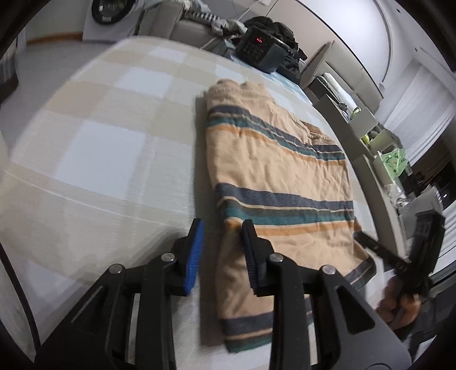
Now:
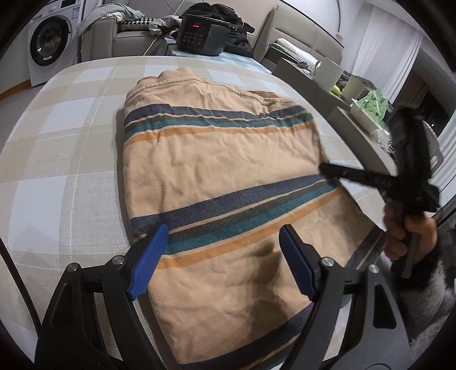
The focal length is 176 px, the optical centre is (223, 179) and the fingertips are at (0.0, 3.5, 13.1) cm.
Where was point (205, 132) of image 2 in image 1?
[271, 143]
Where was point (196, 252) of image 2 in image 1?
[257, 227]
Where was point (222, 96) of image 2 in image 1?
[283, 118]
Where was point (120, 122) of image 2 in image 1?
[200, 108]
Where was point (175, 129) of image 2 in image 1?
[253, 132]
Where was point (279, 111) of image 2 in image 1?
[320, 145]
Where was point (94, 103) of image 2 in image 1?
[172, 81]
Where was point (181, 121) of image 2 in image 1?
[257, 128]
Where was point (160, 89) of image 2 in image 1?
[244, 96]
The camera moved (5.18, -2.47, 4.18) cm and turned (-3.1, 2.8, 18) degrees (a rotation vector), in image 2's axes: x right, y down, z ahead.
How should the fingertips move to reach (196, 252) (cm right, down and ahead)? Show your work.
In image 1: (257, 227)
Lens distortion: small
With the camera's turn undone = (257, 227) rotated by (3.1, -2.8, -18) degrees = (259, 205)
Shift in x = 259 - 196 = 63 px
Pixels from centre = 259 - 223 = 36 px
Depth = (focal length * move right - pixels from centre * move ahead) / shift = (176 * 5.18 - 36 * 4.18) / 63 = (911.68 - 150.48) / 63 = 761.2 / 63 = 12.1 cm
Right of the camera ~ -2.0 cm
Down from the camera ~ 5.4 cm
From the fingertips = (right, down, depth) - fingertips = (-2.0, 5.4, 12.1) - (0.0, 3.5, 13.1) = (-2.0, 1.9, -1.0) cm
Between the fingers? maybe
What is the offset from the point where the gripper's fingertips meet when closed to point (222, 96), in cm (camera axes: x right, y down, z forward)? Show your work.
In image 1: (283, 118)
Lens distortion: too large to triangulate
Estimated depth ~ 22.5 cm
Right of the camera ~ -0.2 cm
Down from the camera ~ -11.6 cm
From the fingertips = (right, down, depth) - fingertips = (-0.2, -11.6, 22.5) - (0.0, 3.5, 13.1) = (-0.2, -15.1, 9.4) cm
Between the fingers? no
